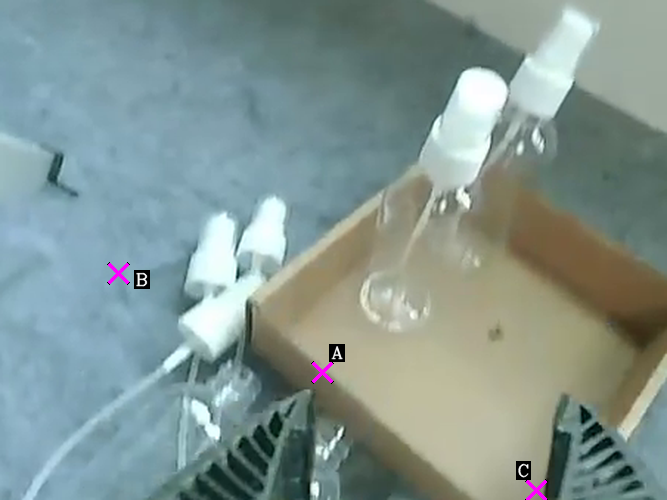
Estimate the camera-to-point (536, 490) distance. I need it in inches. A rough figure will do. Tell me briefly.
Close to 11 inches.
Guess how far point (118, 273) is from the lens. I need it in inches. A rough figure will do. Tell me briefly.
It's 13 inches away.
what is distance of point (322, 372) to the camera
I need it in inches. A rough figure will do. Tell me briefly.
Roughly 10 inches from the viewpoint.
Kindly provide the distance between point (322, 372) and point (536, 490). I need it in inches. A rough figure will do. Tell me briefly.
Approximately 4 inches.
